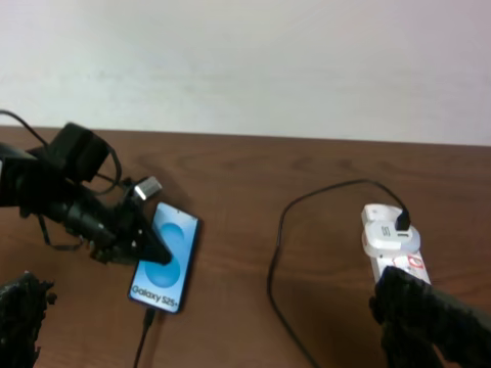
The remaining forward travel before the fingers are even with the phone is 11.6 inches.
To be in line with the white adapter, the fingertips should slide 10.2 inches to the right.
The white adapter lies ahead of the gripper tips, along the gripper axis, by 11.9 inches.
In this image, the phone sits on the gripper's left.
